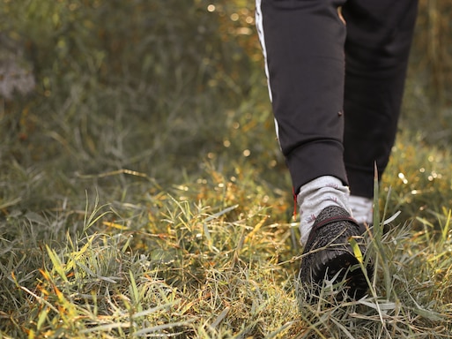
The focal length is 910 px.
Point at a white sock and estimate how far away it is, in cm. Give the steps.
Position in the image: (320, 200)
Edge pixels: (299, 229), (338, 179)
Size in the image = sqrt((338 - 299)^2 + (229 - 179)^2) = 63 px
Actual size: about 9.7 cm
Depth = focal length * actual size / size in the image = 910 * 9.7 / 63 = 140.1 cm
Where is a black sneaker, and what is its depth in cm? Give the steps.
Position in the image: (334, 253)
Edge pixels: (326, 207), (349, 295)
Size in the image = sqrt((349 - 326)^2 + (295 - 207)^2) = 91 px
Actual size: about 13.4 cm
Depth = focal length * actual size / size in the image = 910 * 13.4 / 91 = 134.0 cm
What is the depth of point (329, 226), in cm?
135.6
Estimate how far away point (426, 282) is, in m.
1.420
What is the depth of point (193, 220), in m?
1.513
